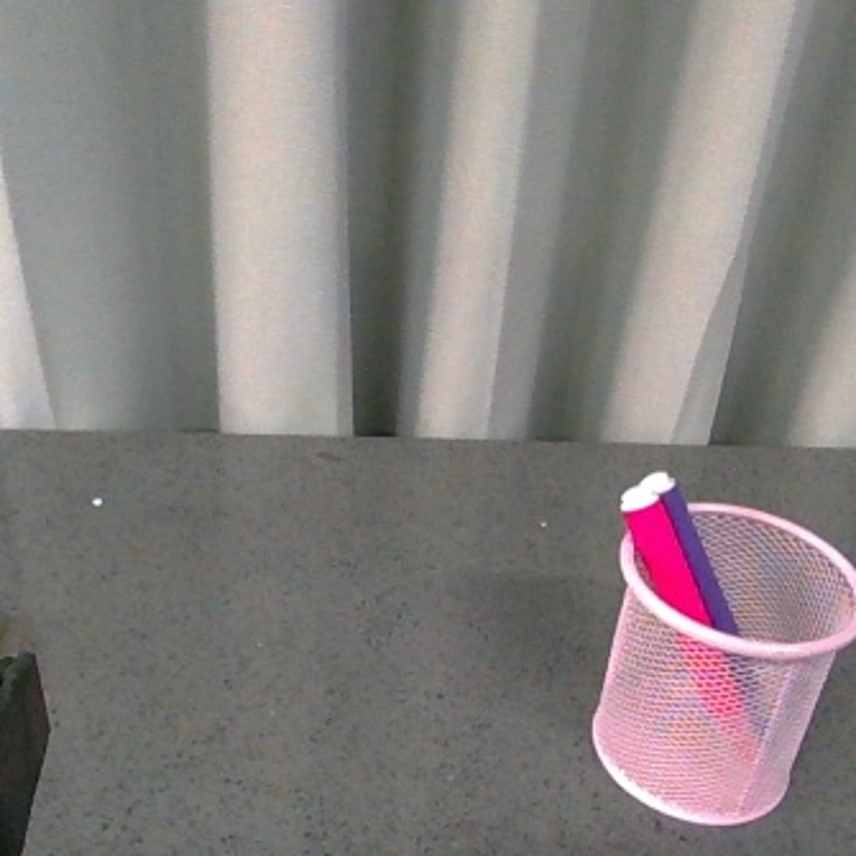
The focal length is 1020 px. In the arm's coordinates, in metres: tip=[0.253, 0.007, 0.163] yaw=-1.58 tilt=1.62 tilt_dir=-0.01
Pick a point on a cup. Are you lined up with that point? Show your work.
Cup: pixel (734, 711)
Spot straight below the gripper: below the picture
Offset right in the picture: about 0.134 m
Offset up in the picture: about 0.209 m
Picture right, in the arm's axes = (cos(yaw), sin(yaw)) = (cos(-1.58), sin(-1.58)) = (-0.009, -1.000)
Picture up, in the arm's axes = (-sin(yaw), cos(yaw)) = (1.000, -0.009)
Move = offset right * picture right + offset up * picture up = 0.134 * (-0.009, -1.000) + 0.209 * (1.000, -0.009) = (0.208, -0.136) m
Target = tip + move = (0.253, 0.007) + (0.208, -0.136) = (0.461, -0.129) m
Distance to move = sqrt(0.208^2 + (-0.136)^2) = 0.249 m
Lined up (within 0.02 m)? 0.249 >= 0.02, so no
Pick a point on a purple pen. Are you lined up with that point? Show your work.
Purple pen: pixel (696, 563)
Spot straight below the gripper: below the picture
Offset right in the picture: about 0.122 m
Offset up in the picture: about 0.240 m
Picture right, in the arm's axes = (cos(yaw), sin(yaw)) = (cos(-1.58), sin(-1.58)) = (-0.009, -1.000)
Picture up, in the arm's axes = (-sin(yaw), cos(yaw)) = (1.000, -0.009)
Move = offset right * picture right + offset up * picture up = 0.122 * (-0.009, -1.000) + 0.240 * (1.000, -0.009) = (0.239, -0.124) m
Target = tip + move = (0.253, 0.007) + (0.239, -0.124) = (0.492, -0.117) m
Distance to move = sqrt(0.239^2 + (-0.124)^2) = 0.269 m
Lined up (within 0.02 m)? 0.269 >= 0.02, so no
